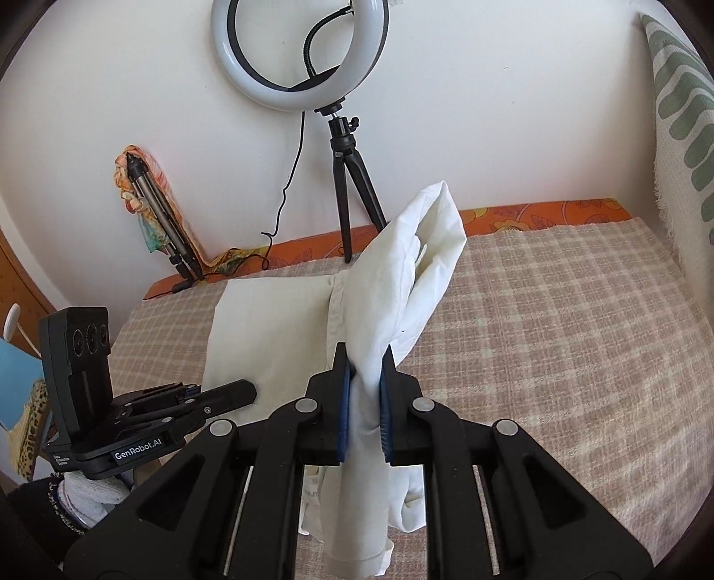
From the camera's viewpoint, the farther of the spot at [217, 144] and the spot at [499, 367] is the spot at [217, 144].
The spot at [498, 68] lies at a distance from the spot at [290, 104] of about 0.292 meters.
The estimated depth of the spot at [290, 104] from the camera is 0.294 meters.
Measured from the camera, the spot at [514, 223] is 0.382 meters away.
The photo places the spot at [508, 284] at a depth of 0.301 meters.
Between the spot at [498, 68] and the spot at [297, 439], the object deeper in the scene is the spot at [498, 68].
